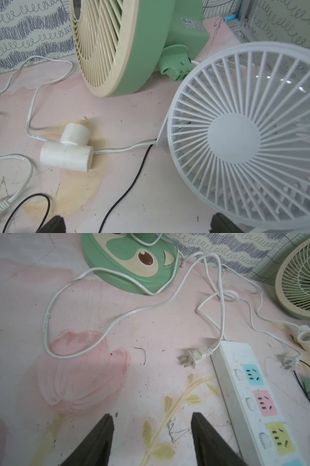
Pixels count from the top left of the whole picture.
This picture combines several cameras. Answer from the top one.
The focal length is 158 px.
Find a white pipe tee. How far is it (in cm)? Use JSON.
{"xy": [69, 150], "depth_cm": 20.1}
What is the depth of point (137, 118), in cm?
25.5
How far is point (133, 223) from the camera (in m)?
0.185
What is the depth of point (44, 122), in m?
0.286
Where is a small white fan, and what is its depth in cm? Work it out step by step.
Location: (266, 133)
Endpoints: (265, 41), (265, 228)
Span in pixels = 228 − 41 = 187 px
Real span ≈ 11.5 cm
Distance from the camera = focal length × real span / span in pixels = 158 × 11.5 / 187 = 9.7 cm
